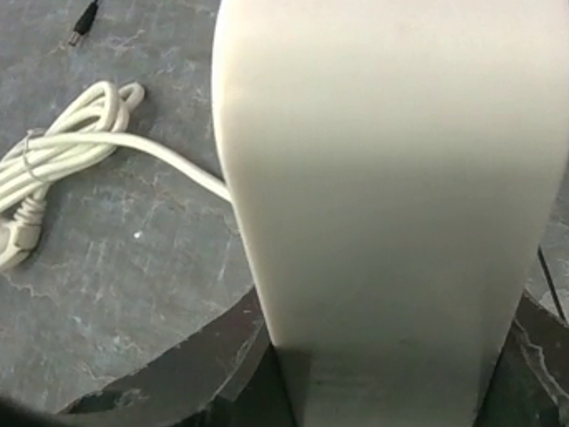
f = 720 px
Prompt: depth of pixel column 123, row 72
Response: Somewhere near 48.8 centimetres.

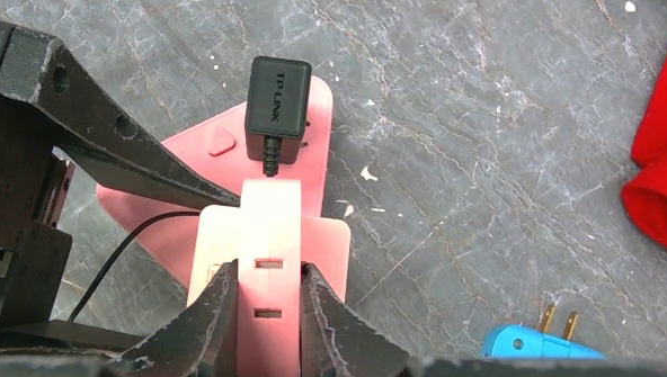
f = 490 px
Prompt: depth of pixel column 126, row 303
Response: Somewhere near 26.9 centimetres.

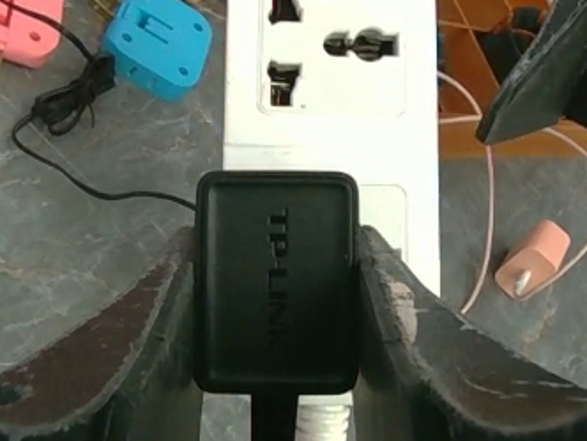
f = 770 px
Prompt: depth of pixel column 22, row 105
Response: Somewhere near 36.8 centimetres.

